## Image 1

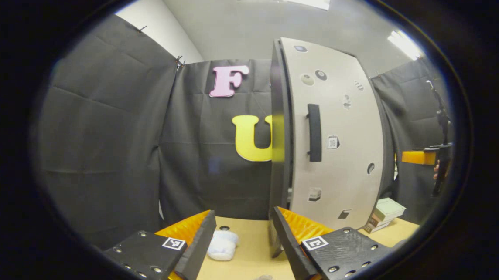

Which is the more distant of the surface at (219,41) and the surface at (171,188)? the surface at (219,41)
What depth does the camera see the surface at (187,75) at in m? about 1.030 m
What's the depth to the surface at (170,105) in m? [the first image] about 0.942 m
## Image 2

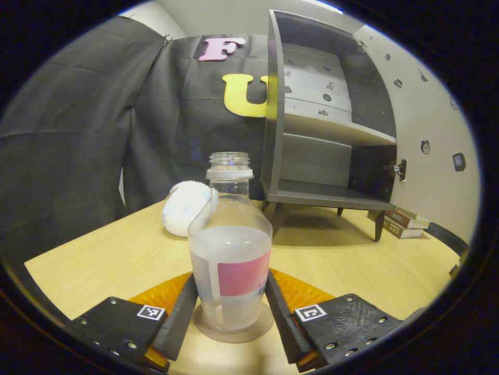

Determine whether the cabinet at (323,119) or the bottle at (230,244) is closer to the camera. the bottle
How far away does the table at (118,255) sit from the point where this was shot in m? about 0.235 m
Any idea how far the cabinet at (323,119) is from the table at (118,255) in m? about 0.561 m
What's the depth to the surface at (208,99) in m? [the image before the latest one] about 0.963 m
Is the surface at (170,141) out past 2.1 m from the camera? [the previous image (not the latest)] no
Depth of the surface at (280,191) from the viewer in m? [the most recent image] about 0.382 m
